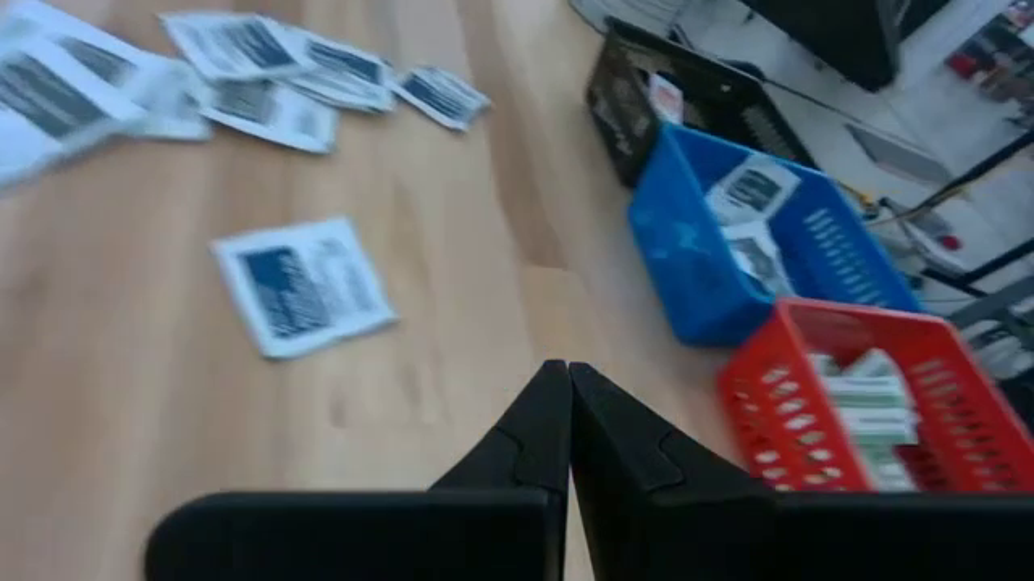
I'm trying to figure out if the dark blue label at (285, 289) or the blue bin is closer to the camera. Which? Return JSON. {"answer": "dark blue label"}
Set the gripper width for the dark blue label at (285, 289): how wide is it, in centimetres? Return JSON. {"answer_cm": 2}
